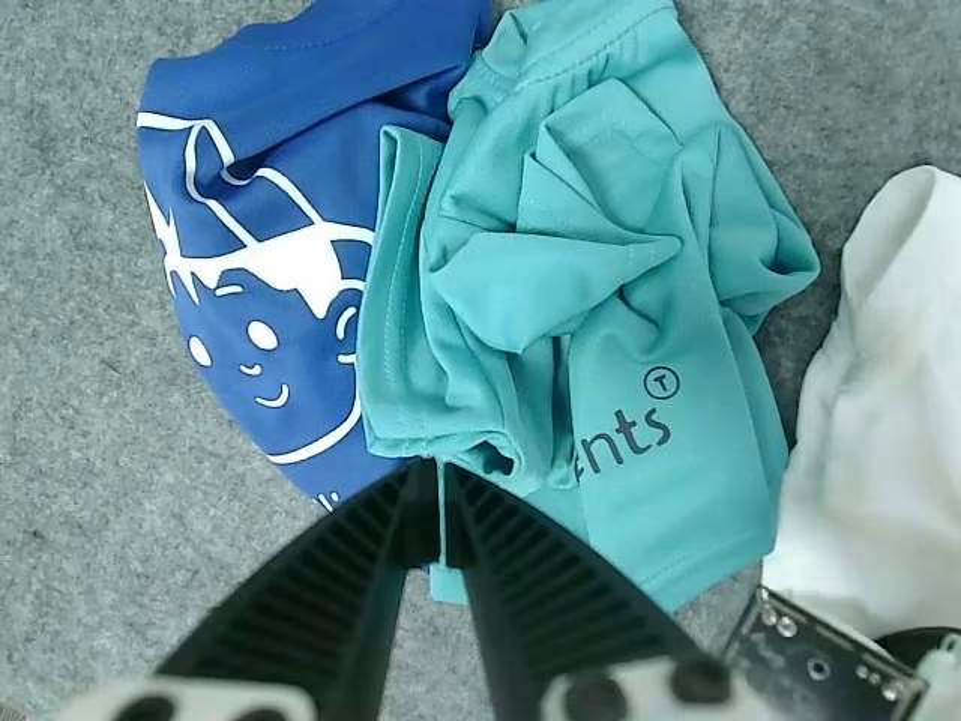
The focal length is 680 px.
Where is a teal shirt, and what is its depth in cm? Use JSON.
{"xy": [581, 263], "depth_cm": 20.9}
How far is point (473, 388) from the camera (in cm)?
21.4
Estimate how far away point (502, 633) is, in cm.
9.0
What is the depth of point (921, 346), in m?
0.240
